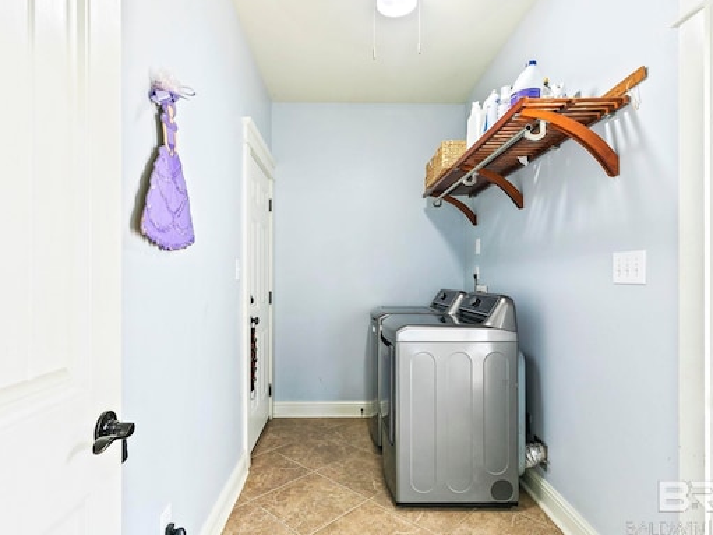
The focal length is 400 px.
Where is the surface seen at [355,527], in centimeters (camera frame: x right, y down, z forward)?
(-1, 117, 178)

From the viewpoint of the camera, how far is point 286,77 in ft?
9.33

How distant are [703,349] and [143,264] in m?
1.59

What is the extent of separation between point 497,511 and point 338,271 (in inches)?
76.7

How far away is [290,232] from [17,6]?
270 cm

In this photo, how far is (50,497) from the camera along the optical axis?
22.7 inches

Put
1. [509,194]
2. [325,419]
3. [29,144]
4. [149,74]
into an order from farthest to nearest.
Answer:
[325,419] > [509,194] > [149,74] > [29,144]

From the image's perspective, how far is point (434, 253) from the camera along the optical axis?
10.8 feet

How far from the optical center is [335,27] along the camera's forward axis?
7.41 ft

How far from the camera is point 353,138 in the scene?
10.7 feet

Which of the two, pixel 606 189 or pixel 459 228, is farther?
pixel 459 228

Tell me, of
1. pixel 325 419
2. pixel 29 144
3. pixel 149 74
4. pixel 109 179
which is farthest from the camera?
pixel 325 419

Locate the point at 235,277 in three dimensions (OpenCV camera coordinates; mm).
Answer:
(-640, 53, 2093)

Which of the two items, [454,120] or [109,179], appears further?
[454,120]

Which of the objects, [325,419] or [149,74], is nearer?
[149,74]

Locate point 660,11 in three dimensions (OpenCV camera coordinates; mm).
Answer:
(957, -802, 1282)

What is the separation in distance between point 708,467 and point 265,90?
3127mm

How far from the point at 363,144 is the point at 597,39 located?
1906mm

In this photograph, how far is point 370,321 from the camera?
3.20m

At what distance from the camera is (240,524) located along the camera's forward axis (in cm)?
179

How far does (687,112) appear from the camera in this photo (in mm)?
1159

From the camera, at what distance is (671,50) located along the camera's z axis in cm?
124

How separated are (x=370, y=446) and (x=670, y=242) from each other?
208 cm
